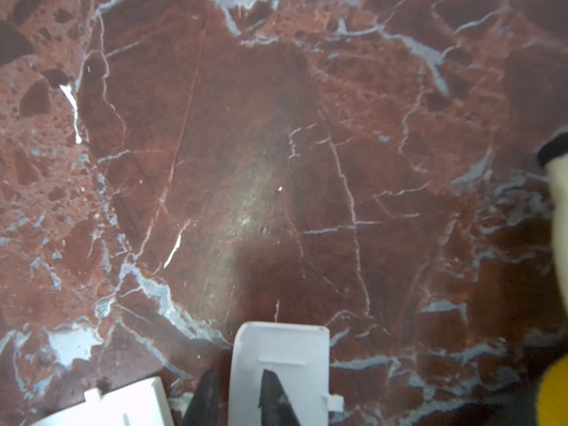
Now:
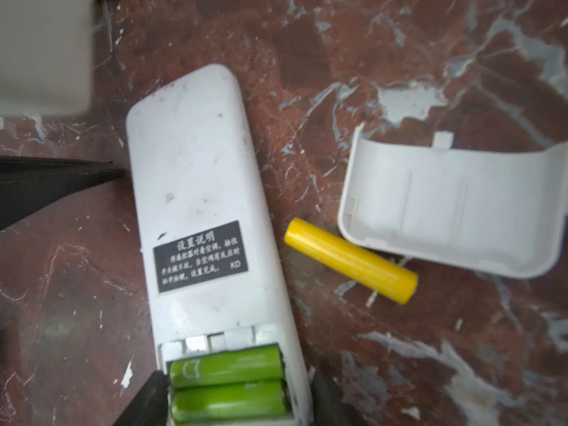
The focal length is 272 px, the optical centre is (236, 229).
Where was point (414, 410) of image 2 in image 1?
out of view
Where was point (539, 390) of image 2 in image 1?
out of view
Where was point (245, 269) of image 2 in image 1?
out of view
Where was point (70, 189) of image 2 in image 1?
moved
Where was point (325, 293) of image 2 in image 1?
out of view
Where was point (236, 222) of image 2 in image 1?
out of view
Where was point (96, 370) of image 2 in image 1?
out of view
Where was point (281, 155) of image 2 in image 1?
out of view
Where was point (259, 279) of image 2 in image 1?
out of view
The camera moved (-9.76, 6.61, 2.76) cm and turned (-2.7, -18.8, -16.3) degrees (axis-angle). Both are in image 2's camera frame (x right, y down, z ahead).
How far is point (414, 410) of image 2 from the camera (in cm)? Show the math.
Same point in image 1: out of view, so can't triangulate
Depth by eye ~ 8.7 cm
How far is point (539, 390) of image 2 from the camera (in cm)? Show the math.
Same point in image 1: out of view, so can't triangulate
Depth by eye ~ 7.8 cm
